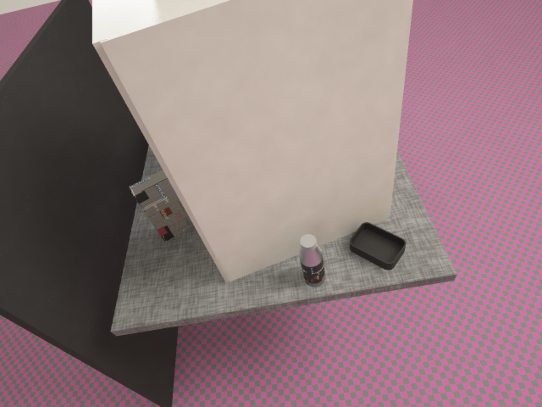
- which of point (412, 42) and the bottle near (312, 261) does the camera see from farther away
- Point (412, 42).
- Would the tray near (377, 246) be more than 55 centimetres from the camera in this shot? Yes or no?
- Yes.
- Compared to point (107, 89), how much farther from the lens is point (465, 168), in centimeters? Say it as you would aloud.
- Forty-nine centimetres.
